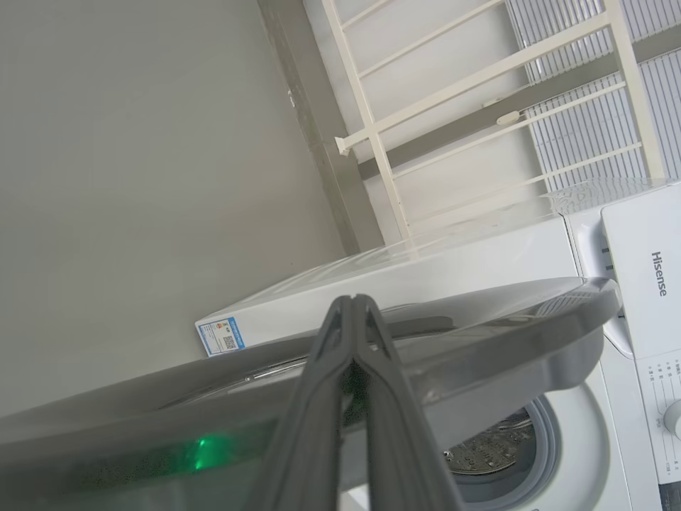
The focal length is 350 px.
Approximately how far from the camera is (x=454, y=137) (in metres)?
0.920

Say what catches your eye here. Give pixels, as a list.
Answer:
- white rack [487, 79]

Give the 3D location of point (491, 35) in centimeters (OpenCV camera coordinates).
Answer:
(39.0, -56.5, 84.4)

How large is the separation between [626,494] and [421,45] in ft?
3.405

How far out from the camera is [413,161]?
38.96 inches

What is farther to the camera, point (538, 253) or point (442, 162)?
point (442, 162)

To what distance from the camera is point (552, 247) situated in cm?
35.3

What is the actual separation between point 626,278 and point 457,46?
0.808 meters

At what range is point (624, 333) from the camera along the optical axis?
1.165 feet

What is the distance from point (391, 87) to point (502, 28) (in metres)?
0.319

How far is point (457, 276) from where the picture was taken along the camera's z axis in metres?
0.407

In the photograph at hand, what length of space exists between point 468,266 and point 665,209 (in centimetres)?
19.3

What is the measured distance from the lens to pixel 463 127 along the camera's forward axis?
90.0 centimetres

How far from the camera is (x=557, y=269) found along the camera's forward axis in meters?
0.358

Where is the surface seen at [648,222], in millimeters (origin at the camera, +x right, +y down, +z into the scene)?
(297, -32, 313)

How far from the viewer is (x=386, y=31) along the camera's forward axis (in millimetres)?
964

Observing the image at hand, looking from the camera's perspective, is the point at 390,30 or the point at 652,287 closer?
the point at 652,287
